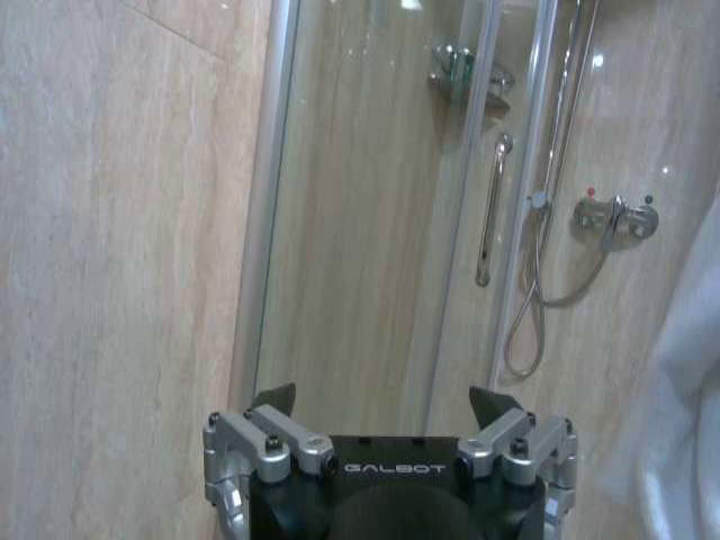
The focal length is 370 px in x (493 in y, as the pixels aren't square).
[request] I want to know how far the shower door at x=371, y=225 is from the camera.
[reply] 56.5 centimeters.
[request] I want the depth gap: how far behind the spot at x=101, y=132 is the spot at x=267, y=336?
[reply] 21.2 centimeters.
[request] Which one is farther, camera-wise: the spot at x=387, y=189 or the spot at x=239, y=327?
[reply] The spot at x=239, y=327.
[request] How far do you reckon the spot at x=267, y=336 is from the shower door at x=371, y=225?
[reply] 28.2 centimeters.
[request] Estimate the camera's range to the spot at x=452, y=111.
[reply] 53.6 centimeters.
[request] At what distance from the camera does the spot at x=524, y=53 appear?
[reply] 50.4 centimeters.
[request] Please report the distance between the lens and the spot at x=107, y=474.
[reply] 56.1 centimeters.
